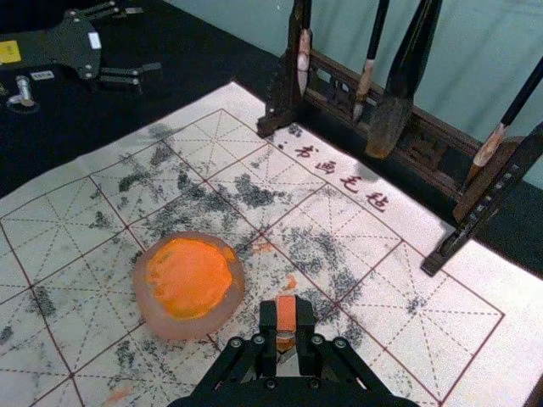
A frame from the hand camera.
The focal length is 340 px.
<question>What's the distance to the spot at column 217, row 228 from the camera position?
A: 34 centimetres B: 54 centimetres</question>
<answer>A</answer>
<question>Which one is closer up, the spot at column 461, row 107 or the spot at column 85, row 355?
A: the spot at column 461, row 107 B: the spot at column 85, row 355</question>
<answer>B</answer>
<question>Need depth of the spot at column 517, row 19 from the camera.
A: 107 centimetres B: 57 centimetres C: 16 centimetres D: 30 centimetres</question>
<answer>D</answer>
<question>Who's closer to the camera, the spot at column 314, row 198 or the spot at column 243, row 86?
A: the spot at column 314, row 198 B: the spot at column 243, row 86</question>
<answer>A</answer>
